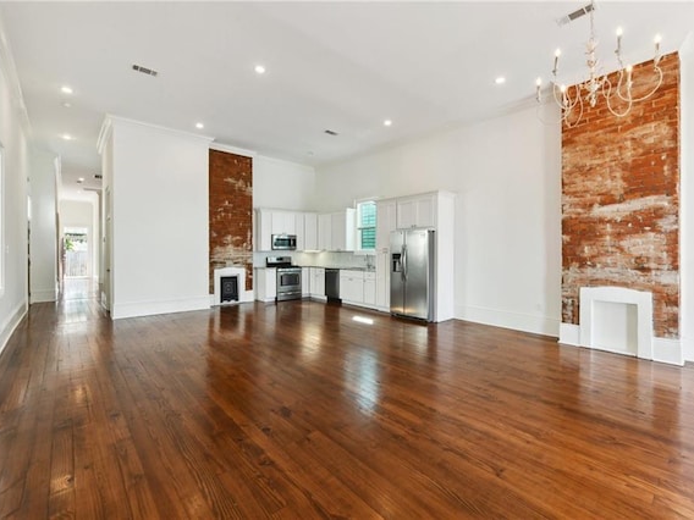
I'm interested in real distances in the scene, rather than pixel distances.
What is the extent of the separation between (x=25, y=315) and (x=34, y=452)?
6.02 metres

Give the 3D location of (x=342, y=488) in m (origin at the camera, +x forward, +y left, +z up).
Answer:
(1.80, 0.02, -1.22)

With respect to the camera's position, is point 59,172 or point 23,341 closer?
point 23,341

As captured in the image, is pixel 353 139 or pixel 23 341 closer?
pixel 23 341

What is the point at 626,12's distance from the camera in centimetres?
323

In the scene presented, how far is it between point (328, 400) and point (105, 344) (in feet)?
11.5

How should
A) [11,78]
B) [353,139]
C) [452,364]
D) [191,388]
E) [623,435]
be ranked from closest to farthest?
[623,435]
[191,388]
[452,364]
[11,78]
[353,139]

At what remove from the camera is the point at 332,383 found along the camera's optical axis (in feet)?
10.6

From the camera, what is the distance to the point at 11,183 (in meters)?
5.36

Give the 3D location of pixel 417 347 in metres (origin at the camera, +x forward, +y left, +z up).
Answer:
(4.50, -0.94, -1.17)

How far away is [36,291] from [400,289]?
8820 mm

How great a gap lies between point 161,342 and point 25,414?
6.63 feet

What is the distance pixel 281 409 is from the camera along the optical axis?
8.92 feet

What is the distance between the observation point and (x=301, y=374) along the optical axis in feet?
11.4

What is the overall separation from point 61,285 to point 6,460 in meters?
12.3

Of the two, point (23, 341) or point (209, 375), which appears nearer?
point (209, 375)

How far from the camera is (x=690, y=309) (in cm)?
395

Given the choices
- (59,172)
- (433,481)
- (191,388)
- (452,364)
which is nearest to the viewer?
(433,481)

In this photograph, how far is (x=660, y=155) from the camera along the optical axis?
394 centimetres

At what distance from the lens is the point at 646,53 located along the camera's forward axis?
12.8 ft

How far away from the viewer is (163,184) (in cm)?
667

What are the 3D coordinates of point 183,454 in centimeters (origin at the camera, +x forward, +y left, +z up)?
(210, 101, -121)

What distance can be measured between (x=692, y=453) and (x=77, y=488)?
12.0ft
